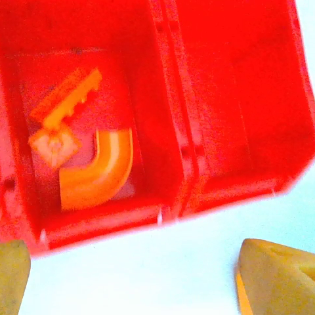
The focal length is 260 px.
Taken left-right from the claw, the curved orange brick @ (100, 174) is located 2.7 cm to the left.
Measured along the approach axis, the fingertips are short of the small orange cube @ (53, 148) by 12.6 cm.
Along the camera's viewing axis, the curved orange brick @ (100, 174) is 21.8 cm out.
Compared with the fingertips, the small orange cube @ (53, 148) sits off to the side by 6.6 cm to the left.
